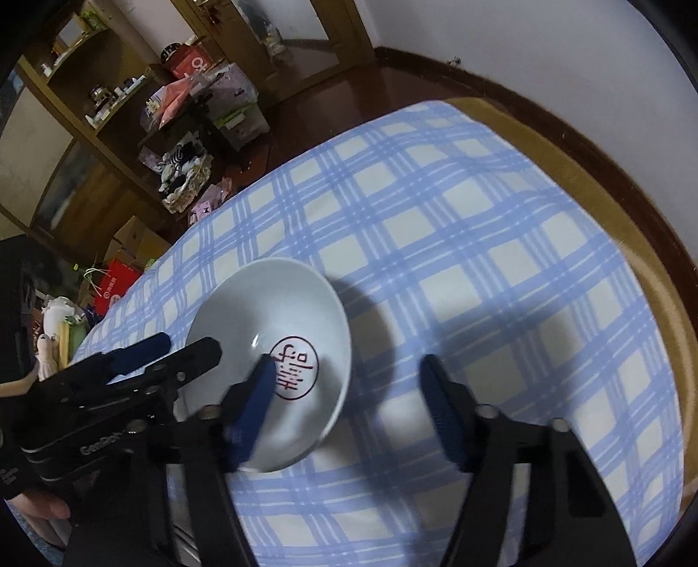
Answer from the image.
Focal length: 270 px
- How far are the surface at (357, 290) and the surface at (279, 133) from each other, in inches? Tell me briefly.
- As the crow flies, the surface at (357, 290) to the surface at (279, 133) is 53.7in.
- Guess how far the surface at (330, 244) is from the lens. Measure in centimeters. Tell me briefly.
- Looking through the camera, the surface at (330, 244) is about 19.2cm away.
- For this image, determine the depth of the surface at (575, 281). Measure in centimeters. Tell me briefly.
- The surface at (575, 281) appears at a camera distance of 12.7cm.
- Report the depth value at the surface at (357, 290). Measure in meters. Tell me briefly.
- In this image, the depth of the surface at (357, 290) is roughly 0.170m.
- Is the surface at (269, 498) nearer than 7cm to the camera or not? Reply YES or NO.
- NO.
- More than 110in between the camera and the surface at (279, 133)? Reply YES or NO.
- NO.
